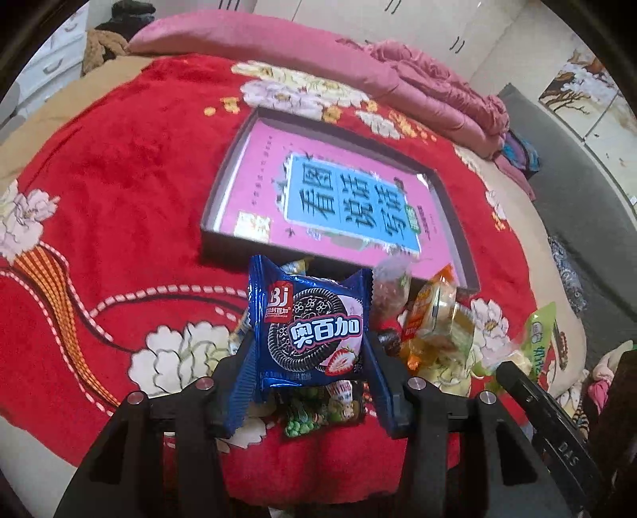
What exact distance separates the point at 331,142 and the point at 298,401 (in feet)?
1.07

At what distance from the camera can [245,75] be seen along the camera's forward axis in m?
0.33

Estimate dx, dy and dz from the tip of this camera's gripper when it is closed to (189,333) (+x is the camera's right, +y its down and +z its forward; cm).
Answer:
(-8.4, 0.6, 1.8)

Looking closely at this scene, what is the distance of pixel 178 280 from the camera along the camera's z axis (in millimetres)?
163

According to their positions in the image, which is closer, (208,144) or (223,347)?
(223,347)

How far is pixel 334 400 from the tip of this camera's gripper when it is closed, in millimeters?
53

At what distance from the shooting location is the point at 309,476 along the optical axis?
12.9cm

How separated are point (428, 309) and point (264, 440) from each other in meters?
0.16

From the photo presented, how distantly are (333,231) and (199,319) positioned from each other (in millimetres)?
150

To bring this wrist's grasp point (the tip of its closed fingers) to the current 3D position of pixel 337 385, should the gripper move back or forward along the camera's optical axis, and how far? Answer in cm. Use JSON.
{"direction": "forward", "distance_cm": 2.4}

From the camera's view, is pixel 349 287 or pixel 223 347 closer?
pixel 349 287

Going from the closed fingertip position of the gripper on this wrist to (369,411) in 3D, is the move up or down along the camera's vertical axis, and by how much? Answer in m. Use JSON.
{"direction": "down", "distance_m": 0.073}

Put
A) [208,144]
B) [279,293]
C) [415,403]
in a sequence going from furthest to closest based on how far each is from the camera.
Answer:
1. [208,144]
2. [279,293]
3. [415,403]

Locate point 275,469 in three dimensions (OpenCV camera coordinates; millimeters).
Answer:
(-26, 132, 125)

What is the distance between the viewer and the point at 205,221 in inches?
6.73

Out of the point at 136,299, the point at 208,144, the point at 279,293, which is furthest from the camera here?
the point at 208,144

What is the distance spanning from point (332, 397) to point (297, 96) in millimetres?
438

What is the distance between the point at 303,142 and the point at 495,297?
1.162 ft

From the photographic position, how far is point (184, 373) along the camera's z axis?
0.13 meters

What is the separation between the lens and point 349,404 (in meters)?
0.15

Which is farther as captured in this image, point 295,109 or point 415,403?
point 295,109

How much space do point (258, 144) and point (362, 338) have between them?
0.848 ft

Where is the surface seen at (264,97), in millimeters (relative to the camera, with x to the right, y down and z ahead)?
(-82, -287, 323)

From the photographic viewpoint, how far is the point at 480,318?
0.26 m

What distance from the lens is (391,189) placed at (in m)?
0.32

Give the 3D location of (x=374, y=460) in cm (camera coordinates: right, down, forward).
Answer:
(4.7, 14.7, 14.8)

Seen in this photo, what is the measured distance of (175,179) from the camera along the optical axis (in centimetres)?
20.5
